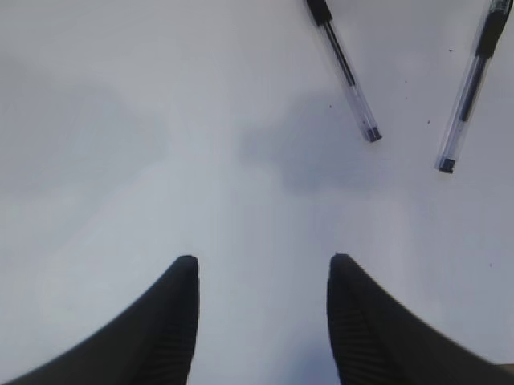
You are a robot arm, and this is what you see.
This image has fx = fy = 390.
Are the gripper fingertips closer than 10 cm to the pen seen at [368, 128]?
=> No
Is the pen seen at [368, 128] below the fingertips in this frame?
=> No
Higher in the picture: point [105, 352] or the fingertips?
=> The fingertips
